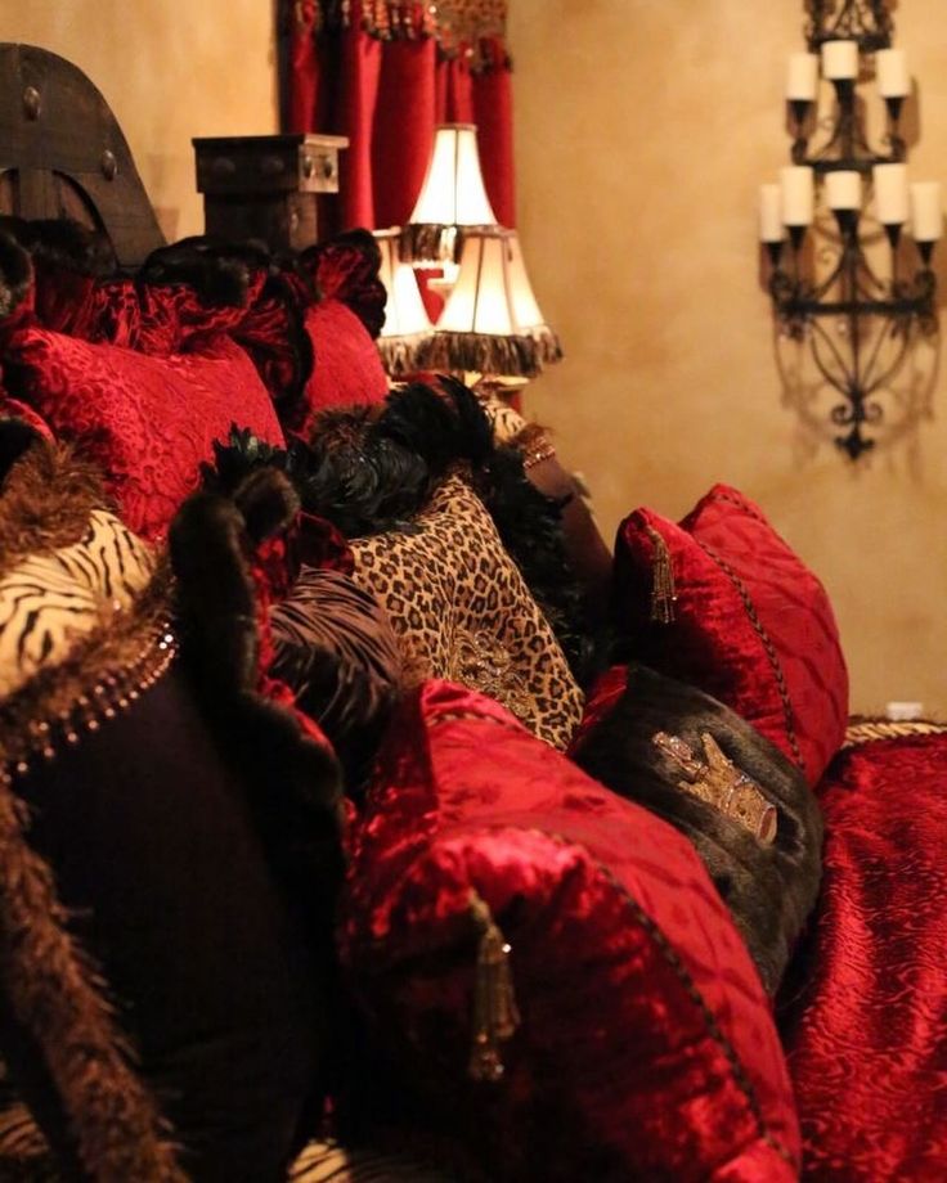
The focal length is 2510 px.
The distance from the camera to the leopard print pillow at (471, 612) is 3.20 metres.
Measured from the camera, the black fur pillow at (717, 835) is 2.88 metres away.
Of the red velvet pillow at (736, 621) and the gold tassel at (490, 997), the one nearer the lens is the gold tassel.
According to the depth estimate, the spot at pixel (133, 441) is 2.95 metres from the camera.
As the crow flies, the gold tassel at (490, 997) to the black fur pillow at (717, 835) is 0.68 metres.
